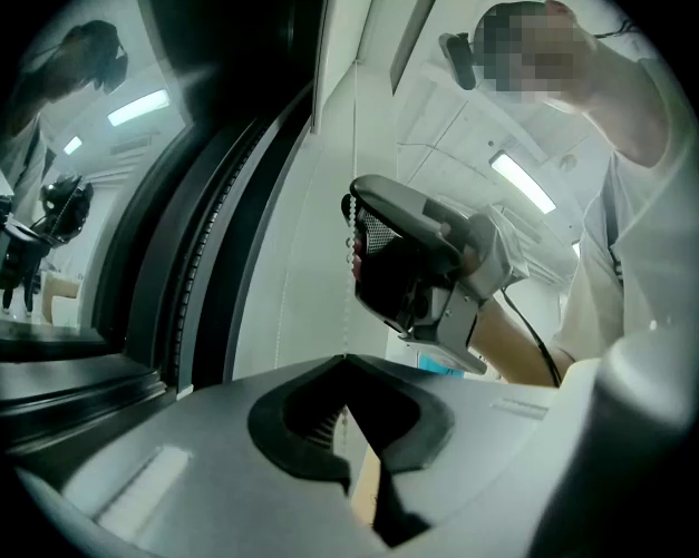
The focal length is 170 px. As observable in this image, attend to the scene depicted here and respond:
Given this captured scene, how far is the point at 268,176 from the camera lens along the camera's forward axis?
23.5cm

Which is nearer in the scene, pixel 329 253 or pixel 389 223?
pixel 389 223

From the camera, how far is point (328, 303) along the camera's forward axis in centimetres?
25.1

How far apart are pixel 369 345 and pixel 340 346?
0.145 feet

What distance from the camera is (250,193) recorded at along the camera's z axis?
22.2 centimetres

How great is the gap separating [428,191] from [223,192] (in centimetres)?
229.1

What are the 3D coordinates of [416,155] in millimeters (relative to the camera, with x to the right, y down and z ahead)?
(700, -1282, 1445)

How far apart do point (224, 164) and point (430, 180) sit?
7.118 feet

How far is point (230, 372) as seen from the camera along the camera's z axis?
7.35 inches

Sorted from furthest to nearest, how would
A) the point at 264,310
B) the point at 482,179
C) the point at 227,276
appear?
the point at 482,179 → the point at 264,310 → the point at 227,276

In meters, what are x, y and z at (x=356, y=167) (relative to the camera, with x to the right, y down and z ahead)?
(0.015, -0.237, 0.317)

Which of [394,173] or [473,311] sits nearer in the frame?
[473,311]

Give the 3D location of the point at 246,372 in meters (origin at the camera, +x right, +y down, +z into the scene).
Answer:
(-0.150, 0.139, 0.206)

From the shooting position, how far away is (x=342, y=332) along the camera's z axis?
0.245m

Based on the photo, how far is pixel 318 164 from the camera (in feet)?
0.995

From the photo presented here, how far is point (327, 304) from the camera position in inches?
9.86

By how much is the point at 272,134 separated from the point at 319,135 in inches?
5.74

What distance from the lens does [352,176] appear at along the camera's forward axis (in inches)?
12.14

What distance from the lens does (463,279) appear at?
0.113m

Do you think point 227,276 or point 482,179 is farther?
point 482,179

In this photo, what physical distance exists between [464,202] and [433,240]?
2510mm

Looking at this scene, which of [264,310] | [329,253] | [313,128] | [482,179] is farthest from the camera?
[482,179]

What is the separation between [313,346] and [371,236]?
17.8 cm
